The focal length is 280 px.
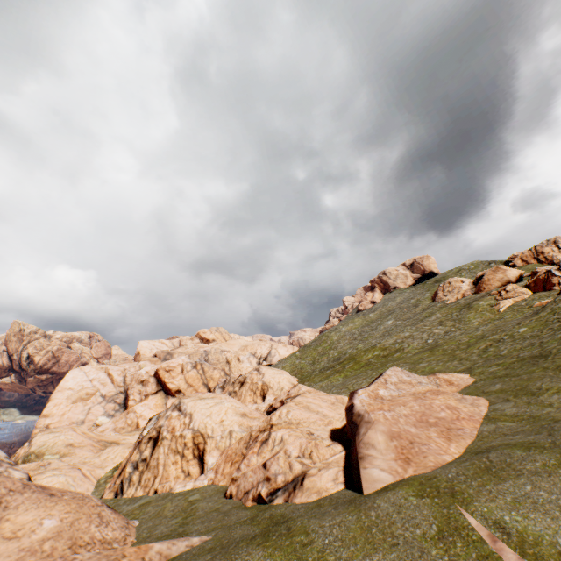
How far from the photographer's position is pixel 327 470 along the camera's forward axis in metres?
10.6

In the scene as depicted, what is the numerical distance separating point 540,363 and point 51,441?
4778 cm

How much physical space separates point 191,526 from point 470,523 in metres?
10.7

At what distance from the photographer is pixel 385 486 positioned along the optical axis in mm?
7332

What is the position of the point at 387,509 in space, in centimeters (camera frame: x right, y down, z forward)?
(225, 480, 588)

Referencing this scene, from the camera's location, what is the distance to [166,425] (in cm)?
2223

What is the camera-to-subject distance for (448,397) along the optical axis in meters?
13.5

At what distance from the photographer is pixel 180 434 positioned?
20781mm

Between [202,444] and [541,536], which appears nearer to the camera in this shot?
[541,536]

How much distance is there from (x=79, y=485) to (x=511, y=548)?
29498 millimetres

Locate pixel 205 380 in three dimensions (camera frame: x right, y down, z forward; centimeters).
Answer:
(-1944, 2603, 7275)

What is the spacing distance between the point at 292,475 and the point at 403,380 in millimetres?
9729

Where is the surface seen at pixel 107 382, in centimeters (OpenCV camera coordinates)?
(-4698, 2771, 7612)

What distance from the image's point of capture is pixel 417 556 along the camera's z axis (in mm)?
4648

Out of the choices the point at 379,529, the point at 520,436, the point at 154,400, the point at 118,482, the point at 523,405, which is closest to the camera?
the point at 379,529

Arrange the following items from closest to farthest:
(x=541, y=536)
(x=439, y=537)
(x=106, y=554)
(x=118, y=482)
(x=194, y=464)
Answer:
(x=541, y=536)
(x=439, y=537)
(x=106, y=554)
(x=194, y=464)
(x=118, y=482)

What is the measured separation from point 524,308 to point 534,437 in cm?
4620

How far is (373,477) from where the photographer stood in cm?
801

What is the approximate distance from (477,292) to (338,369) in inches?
1584

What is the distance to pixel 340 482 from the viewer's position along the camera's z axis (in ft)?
31.8

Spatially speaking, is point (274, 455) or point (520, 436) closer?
point (520, 436)

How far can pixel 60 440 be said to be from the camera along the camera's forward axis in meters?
33.4

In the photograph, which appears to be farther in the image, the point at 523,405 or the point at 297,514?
the point at 523,405
